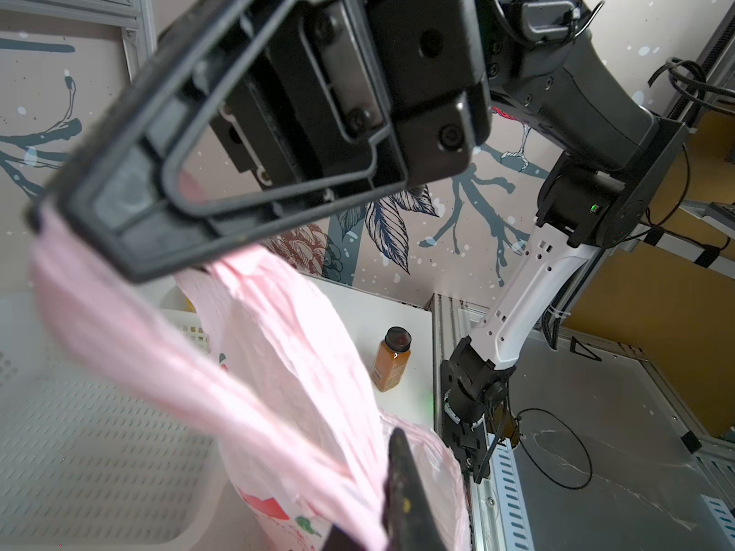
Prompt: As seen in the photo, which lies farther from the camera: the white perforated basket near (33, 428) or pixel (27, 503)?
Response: the white perforated basket near (33, 428)

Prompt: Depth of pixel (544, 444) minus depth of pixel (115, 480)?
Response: 155 millimetres

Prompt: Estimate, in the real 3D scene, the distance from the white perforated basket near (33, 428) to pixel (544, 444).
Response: 732 millimetres

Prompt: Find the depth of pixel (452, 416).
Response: 516 millimetres

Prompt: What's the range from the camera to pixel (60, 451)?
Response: 385 millimetres

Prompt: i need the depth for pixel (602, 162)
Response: 280 millimetres

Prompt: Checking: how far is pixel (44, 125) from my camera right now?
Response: 552 millimetres

